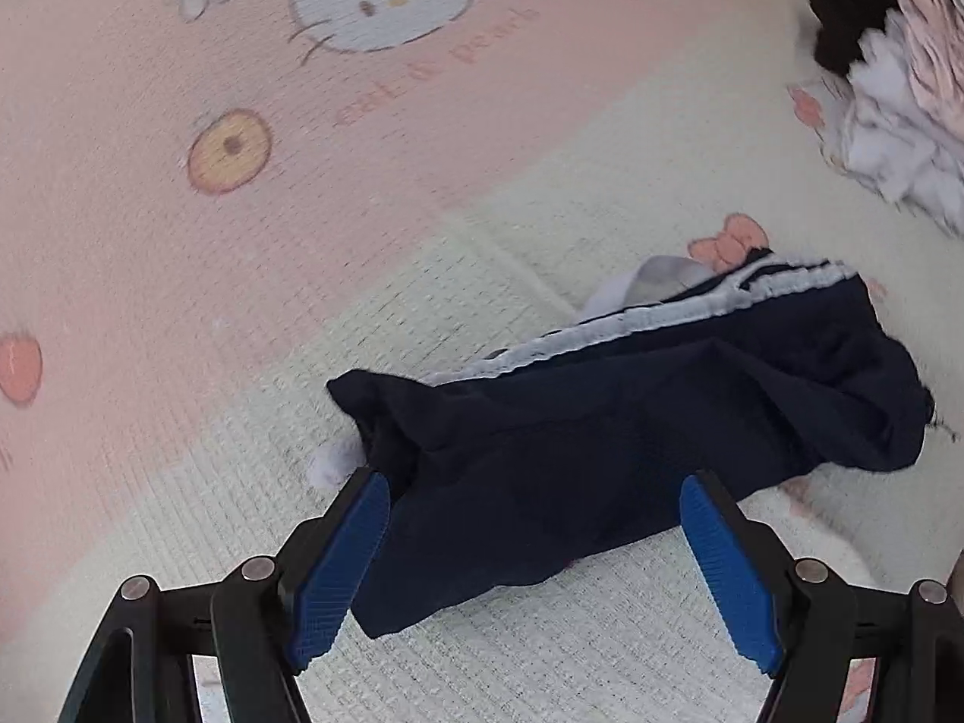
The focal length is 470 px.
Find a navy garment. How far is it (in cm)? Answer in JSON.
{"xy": [524, 472], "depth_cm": 17.3}
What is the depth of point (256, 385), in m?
0.232
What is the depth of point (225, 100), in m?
0.270
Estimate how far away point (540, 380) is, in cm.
19.0
